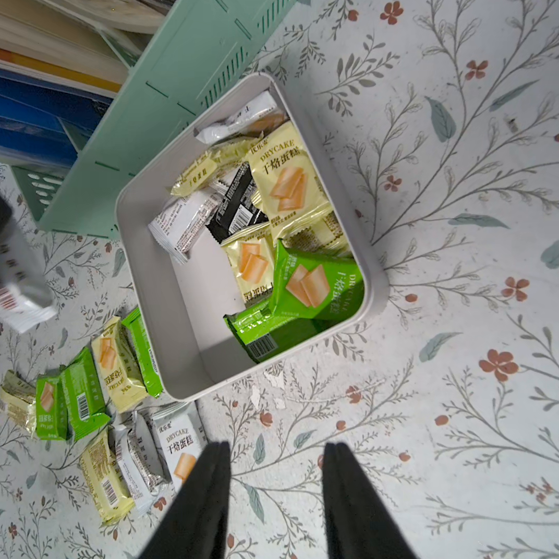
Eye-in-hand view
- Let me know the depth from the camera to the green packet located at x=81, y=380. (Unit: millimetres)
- ~399mm.
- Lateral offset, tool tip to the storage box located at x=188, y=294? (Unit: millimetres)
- Left by 92mm.
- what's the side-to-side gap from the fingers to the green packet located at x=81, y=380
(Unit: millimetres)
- Left by 228mm.
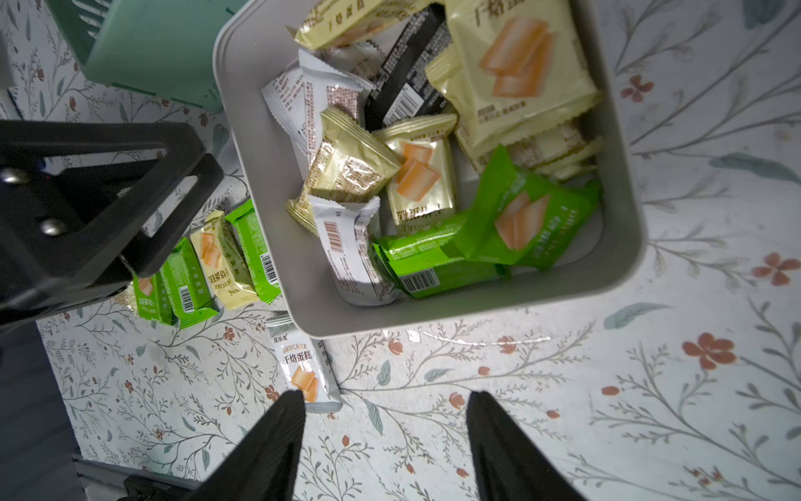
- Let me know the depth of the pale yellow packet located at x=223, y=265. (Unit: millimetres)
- ~259mm.
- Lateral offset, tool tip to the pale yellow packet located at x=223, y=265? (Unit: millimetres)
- Left by 153mm.
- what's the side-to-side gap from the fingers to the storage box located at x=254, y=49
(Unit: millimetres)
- Left by 89mm.
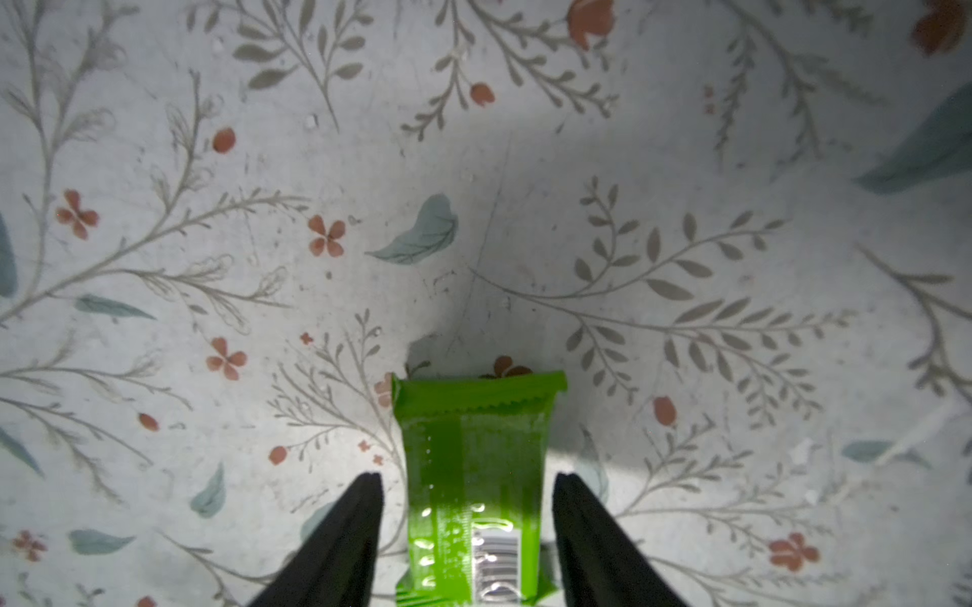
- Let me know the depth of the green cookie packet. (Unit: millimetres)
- ~87mm.
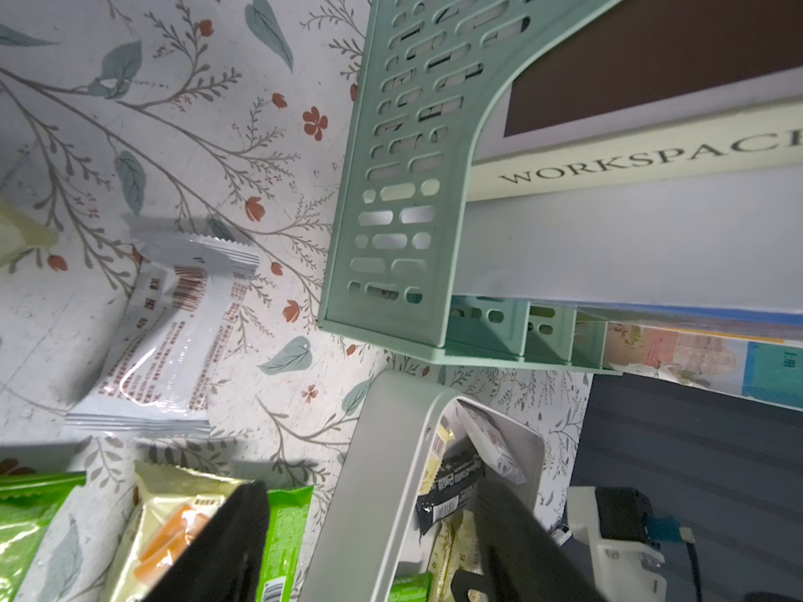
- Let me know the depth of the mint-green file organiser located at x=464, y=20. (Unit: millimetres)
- ~177mm.
